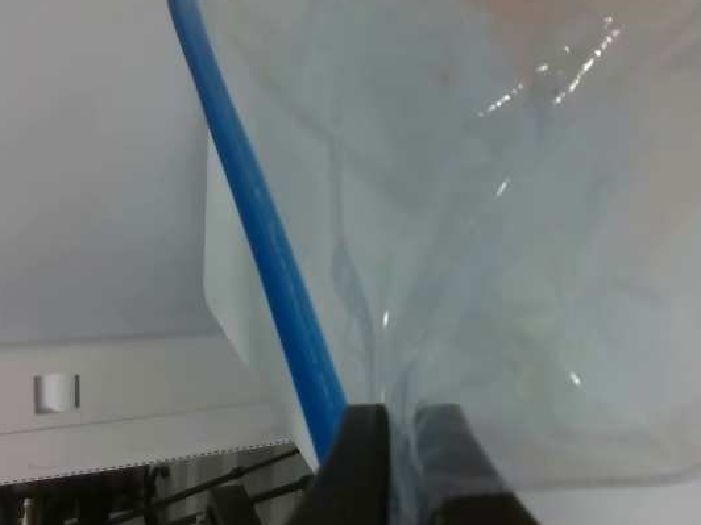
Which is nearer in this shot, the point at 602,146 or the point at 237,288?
the point at 602,146

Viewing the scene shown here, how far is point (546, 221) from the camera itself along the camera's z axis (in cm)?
30.6

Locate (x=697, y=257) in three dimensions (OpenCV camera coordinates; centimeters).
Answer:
(11.3, -0.2, 25.8)

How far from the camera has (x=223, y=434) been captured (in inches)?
49.56

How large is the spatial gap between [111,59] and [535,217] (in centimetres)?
55.3

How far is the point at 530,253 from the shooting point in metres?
0.308

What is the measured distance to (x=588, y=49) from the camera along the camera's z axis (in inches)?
11.70

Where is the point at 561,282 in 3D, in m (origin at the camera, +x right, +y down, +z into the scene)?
(0.079, 0.007, 0.296)

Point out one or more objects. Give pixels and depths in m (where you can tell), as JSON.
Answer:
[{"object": "blue strip", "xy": [264, 221]}, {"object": "bag", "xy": [547, 230], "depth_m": 0.305}]

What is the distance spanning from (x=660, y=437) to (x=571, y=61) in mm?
143

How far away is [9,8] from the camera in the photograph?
685 millimetres

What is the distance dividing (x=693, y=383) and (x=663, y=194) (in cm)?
6.4

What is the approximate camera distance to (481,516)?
2.82 inches

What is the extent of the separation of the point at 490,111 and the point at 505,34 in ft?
0.106

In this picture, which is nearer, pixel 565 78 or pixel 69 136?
pixel 565 78

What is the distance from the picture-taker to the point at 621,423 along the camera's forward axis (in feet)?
0.920

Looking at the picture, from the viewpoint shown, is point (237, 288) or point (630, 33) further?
point (237, 288)

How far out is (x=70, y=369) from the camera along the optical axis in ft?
3.366
